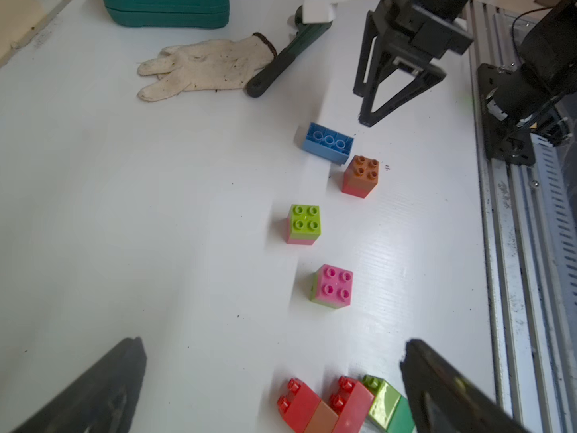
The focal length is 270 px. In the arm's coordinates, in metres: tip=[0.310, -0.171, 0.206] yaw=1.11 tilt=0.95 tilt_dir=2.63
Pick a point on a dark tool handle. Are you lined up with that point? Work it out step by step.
Dark tool handle: pixel (280, 67)
Where the gripper would land if lowered vertically: (257, 351)
Gap right in the image ≈ 0.026 m
Gap up in the image ≈ 0.369 m
Image right, in the arm's axes = (cos(yaw), sin(yaw)) = (cos(1.11), sin(1.11)) = (0.445, 0.896)
Image up, in the arm's axes = (-sin(yaw), cos(yaw)) = (-0.896, 0.445)
Move = gap right · image right + gap up · image up = 0.026 · (0.445, 0.896) + 0.369 · (-0.896, 0.445) = (-0.319, 0.188) m
New position = tip + move = (0.310, -0.171) + (-0.319, 0.188) = (-0.009, 0.017) m
Distance to move = √((-0.319)² + 0.188²) = 0.370 m
Lined up (within 0.02 m)? 0.370 ≥ 0.02, so no
